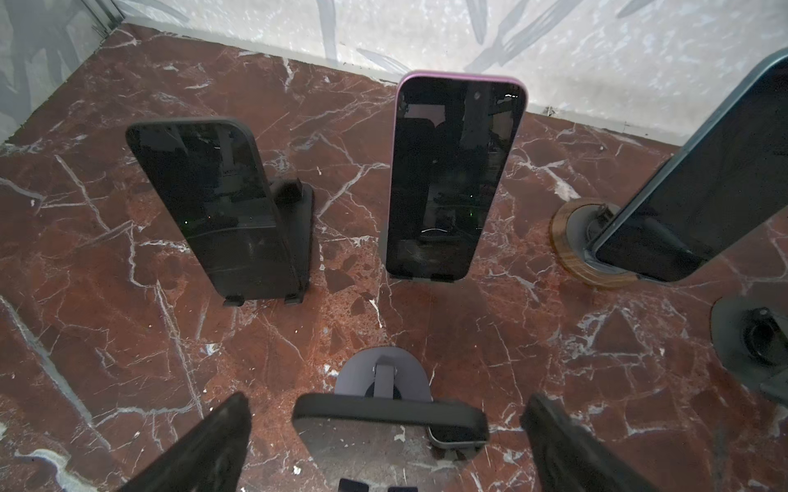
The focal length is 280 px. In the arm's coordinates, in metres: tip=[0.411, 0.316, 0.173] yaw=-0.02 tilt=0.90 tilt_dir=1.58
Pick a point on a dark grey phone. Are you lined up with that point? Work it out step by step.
Dark grey phone: pixel (390, 419)
Spot straight below the gripper: (380, 406)
Error right in the image ≈ 0.004 m
Error up in the image ≈ -0.004 m
Image right, in the arm's axes = (cos(yaw), sin(yaw)) = (cos(-0.02), sin(-0.02)) = (1.000, -0.020)
Image up, in the arm's axes = (-sin(yaw), cos(yaw)) = (0.020, 1.000)
Move = error right × image right + error up × image up = 0.004 × (1.000, -0.020) + (-0.004) × (0.020, 1.000) = (0.004, -0.004) m
New position = tip + move = (0.411, 0.316) + (0.004, -0.004) = (0.415, 0.312) m
Distance to move = √(0.004² + (-0.004)²) = 0.006 m
Lined up (within 0.02 m)? 0.006 < 0.02, so yes
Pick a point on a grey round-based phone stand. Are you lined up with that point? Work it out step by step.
Grey round-based phone stand: pixel (381, 374)
Spot straight below the gripper: (380, 406)
Error right in the image ≈ -0.005 m
Error up in the image ≈ 0.014 m
Image right, in the arm's axes = (cos(yaw), sin(yaw)) = (cos(-0.02), sin(-0.02)) = (1.000, -0.020)
Image up, in the arm's axes = (-sin(yaw), cos(yaw)) = (0.020, 1.000)
Move = error right × image right + error up × image up = -0.005 × (1.000, -0.020) + 0.014 × (0.020, 1.000) = (-0.005, 0.014) m
New position = tip + move = (0.411, 0.316) + (-0.005, 0.014) = (0.406, 0.330) m
Distance to move = √((-0.005)² + 0.014²) = 0.015 m
Lined up (within 0.02 m)? 0.015 < 0.02, so yes
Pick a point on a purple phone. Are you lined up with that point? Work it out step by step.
Purple phone: pixel (452, 170)
Spot straight below the gripper: (380, 406)
Error right in the image ≈ 0.045 m
Error up in the image ≈ 0.121 m
Image right, in the arm's axes = (cos(yaw), sin(yaw)) = (cos(-0.02), sin(-0.02)) = (1.000, -0.020)
Image up, in the arm's axes = (-sin(yaw), cos(yaw)) = (0.020, 1.000)
Move = error right × image right + error up × image up = 0.045 × (1.000, -0.020) + 0.121 × (0.020, 1.000) = (0.047, 0.120) m
New position = tip + move = (0.411, 0.316) + (0.047, 0.120) = (0.458, 0.436) m
Distance to move = √(0.047² + 0.120²) = 0.129 m
Lined up (within 0.02 m)? 0.129 ≥ 0.02, so no
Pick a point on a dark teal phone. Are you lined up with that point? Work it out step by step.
Dark teal phone: pixel (703, 178)
Spot straight below the gripper: (380, 406)
Error right in the image ≈ 0.203 m
Error up in the image ≈ 0.115 m
Image right, in the arm's axes = (cos(yaw), sin(yaw)) = (cos(-0.02), sin(-0.02)) = (1.000, -0.020)
Image up, in the arm's axes = (-sin(yaw), cos(yaw)) = (0.020, 1.000)
Move = error right × image right + error up × image up = 0.203 × (1.000, -0.020) + 0.115 × (0.020, 1.000) = (0.205, 0.111) m
New position = tip + move = (0.411, 0.316) + (0.205, 0.111) = (0.616, 0.427) m
Distance to move = √(0.205² + 0.111²) = 0.233 m
Lined up (within 0.02 m)? 0.233 ≥ 0.02, so no
